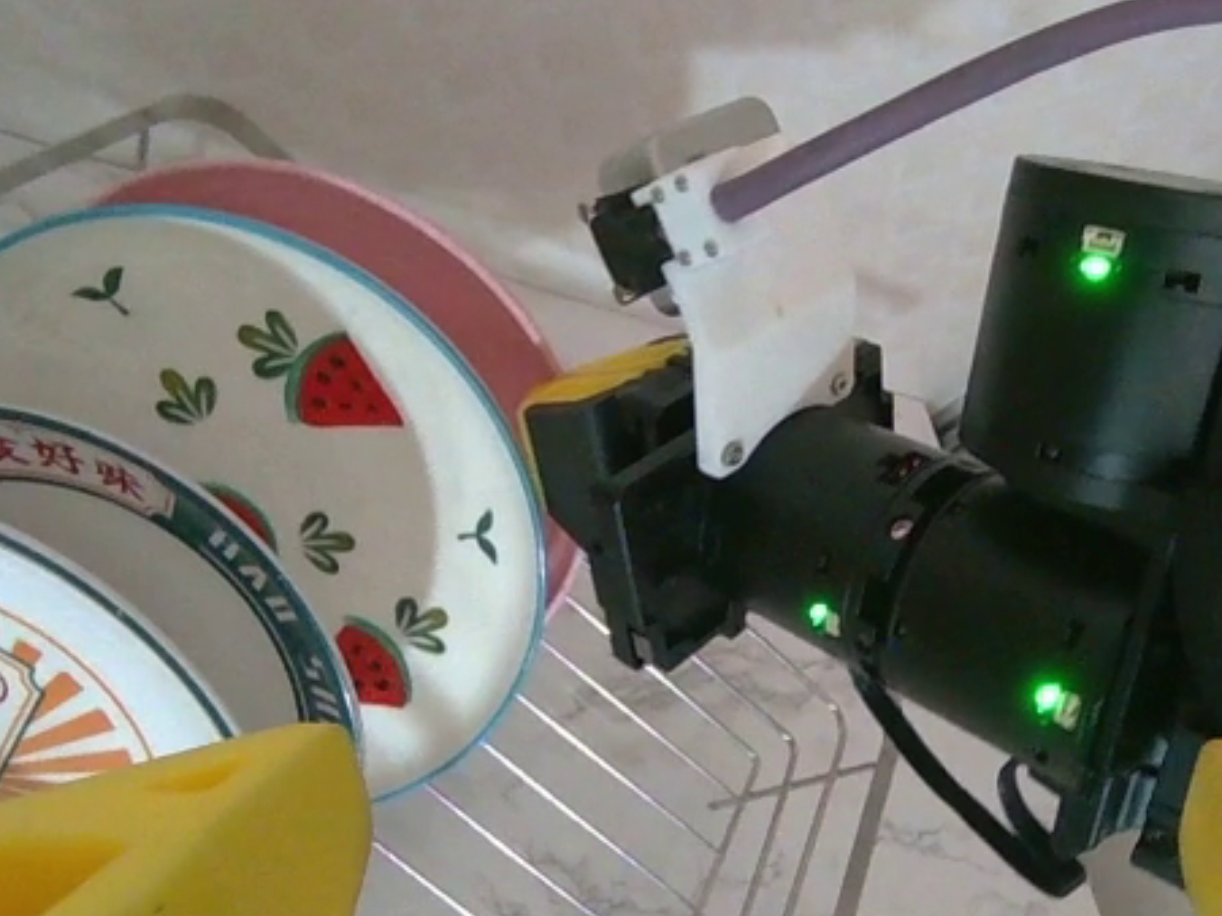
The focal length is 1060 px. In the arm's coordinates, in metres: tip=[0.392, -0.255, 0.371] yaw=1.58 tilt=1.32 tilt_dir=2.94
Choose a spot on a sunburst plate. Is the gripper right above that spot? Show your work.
Sunburst plate: pixel (41, 627)
Going straight down, the gripper lands: below the picture
Offset right in the picture ~ -0.058 m
Offset up in the picture ~ 0.089 m
Picture right, in the arm's axes = (cos(yaw), sin(yaw)) = (cos(1.58), sin(1.58)) = (-0.009, 1.000)
Picture up, in the arm's axes = (-sin(yaw), cos(yaw)) = (-1.000, -0.009)
Move = offset right * picture right + offset up * picture up = -0.058 * (-0.009, 1.000) + 0.089 * (-1.000, -0.009) = (-0.088, -0.059) m
New position = tip + move = (0.392, -0.255) + (-0.088, -0.059) = (0.304, -0.314) m
Distance to move = sqrt((-0.088)**2 + (-0.059)**2) = 0.106 m
Lined up (within 0.02 m)? 0.106 >= 0.02, so no
